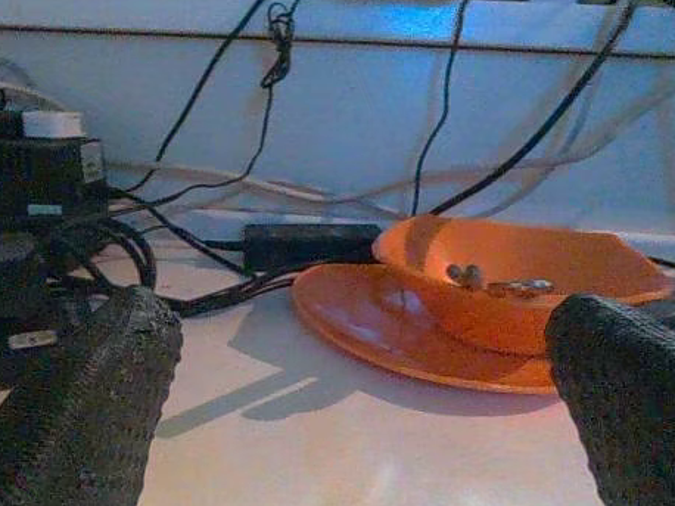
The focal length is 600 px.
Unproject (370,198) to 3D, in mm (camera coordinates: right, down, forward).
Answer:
(32, -51, 579)

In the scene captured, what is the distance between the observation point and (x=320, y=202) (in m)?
0.581

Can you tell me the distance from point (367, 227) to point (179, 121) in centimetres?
20.5

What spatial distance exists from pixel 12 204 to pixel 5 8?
0.669ft

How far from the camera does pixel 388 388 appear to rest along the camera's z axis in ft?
1.145

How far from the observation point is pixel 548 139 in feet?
1.834

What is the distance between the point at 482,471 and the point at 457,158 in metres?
0.343

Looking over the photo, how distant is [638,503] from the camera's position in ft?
0.247

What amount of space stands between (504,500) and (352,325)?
0.170 meters

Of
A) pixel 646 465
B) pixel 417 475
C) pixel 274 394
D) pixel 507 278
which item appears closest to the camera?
pixel 646 465

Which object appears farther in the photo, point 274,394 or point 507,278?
point 507,278

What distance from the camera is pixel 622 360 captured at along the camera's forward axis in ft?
0.263

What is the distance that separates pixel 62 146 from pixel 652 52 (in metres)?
0.508

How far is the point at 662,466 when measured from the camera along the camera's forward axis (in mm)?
70

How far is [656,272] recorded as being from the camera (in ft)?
1.306

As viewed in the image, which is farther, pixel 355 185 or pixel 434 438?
pixel 355 185

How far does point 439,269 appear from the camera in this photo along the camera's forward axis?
18.51 inches

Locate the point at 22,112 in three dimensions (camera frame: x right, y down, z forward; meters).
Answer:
(-0.264, -0.118, 0.494)

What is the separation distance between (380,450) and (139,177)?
39.3cm

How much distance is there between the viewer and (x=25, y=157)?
0.470m

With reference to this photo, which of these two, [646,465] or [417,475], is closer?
[646,465]

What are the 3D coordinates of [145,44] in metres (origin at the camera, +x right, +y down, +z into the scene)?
(-0.178, -0.192, 0.553)

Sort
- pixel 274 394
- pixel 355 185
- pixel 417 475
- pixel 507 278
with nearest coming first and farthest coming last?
pixel 417 475 → pixel 274 394 → pixel 507 278 → pixel 355 185
